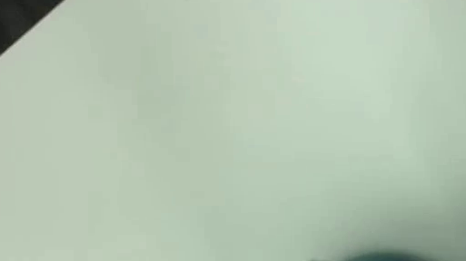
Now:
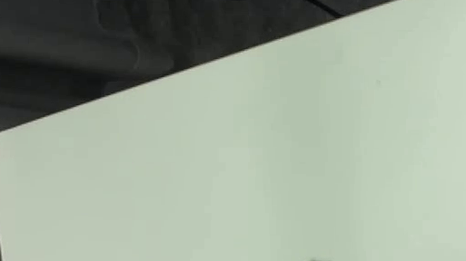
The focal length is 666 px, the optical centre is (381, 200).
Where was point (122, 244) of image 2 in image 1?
[14, 246]
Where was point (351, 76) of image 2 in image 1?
[161, 2]
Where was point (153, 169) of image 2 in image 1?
[13, 162]
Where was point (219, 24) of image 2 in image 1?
hidden
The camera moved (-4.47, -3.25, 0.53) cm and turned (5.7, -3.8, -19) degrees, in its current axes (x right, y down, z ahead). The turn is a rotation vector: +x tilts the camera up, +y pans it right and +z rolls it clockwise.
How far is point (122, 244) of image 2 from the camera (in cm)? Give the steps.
Same point in image 1: (14, 246)
Lens distortion: small
Corrected for the turn = (14, 246) rotated by (-5.7, 3.8, 19) degrees = (62, 197)
Shift in x = 62 - 122 = -60 px
Pixels from centre = 62 - 381 = -319 px
Depth = (focal length * move right - pixels from centre * move ahead) / shift = (666 * (-4.47) - (-319) * 0.53) / (-60) = (-2977.02 - (-169.07)) / (-60) = -2807.95 / (-60) = 46.8 cm
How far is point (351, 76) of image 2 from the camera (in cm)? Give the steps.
Same point in image 1: (161, 2)
Lens distortion: small
Corrected for the turn = (161, 2) rotated by (-5.7, 3.8, 19) degrees = (276, 23)
Shift in x = 276 - 351 = -75 px
Pixels from centre = 276 - 381 = -105 px
Depth = (focal length * move right - pixels from centre * move ahead) / shift = (666 * (-4.47) - (-105) * 0.53) / (-75) = (-2977.02 - (-55.65)) / (-75) = -2921.37 / (-75) = 39.0 cm
